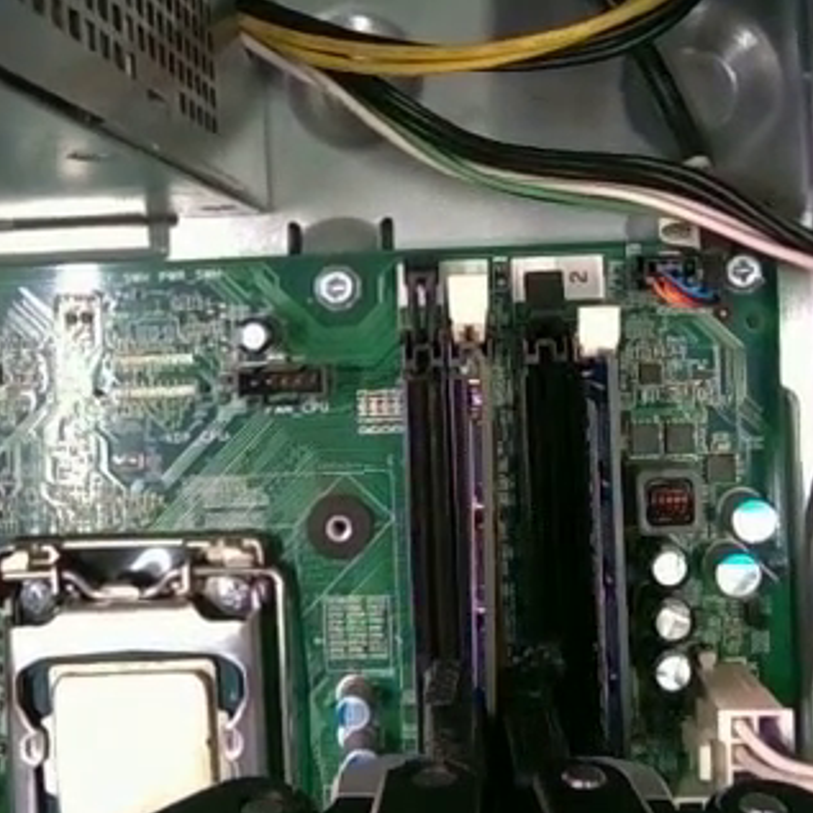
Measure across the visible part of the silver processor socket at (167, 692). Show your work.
Actual size ≈ 4.9 cm
Endpoints: (5, 705), (281, 683)
Size in pixels = sqrt((281 - 5)^2 + (705 - 683)^2) = 277 px
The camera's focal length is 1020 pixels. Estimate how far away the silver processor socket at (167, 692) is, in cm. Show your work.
Distance from the camera = focal length * actual size / size in pixels = 1020 * 4.9 / 277 = 18.0 cm
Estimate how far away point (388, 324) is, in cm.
18.4
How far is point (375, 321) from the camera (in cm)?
18.4
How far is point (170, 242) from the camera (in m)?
0.190
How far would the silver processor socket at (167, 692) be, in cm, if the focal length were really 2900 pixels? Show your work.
Distance from the camera = focal length * actual size / size in pixels = 2900 * 4.9 / 277 = 51.3 cm
